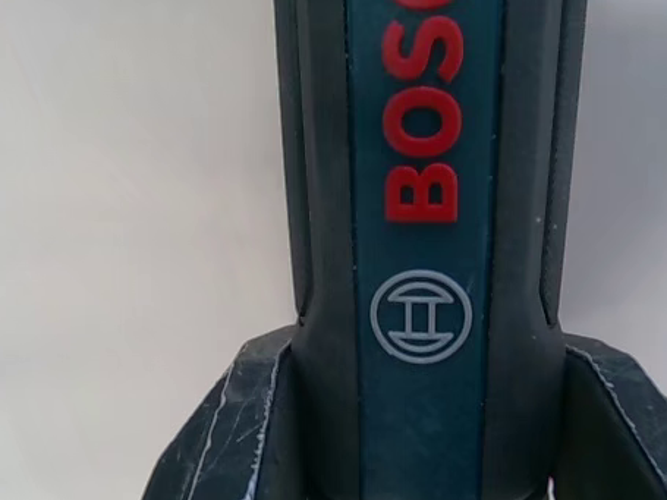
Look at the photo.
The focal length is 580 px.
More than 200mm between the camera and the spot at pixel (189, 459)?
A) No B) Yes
A) No
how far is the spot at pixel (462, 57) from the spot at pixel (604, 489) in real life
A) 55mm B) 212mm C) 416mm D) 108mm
A) 55mm
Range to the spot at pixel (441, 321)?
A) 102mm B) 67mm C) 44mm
B) 67mm
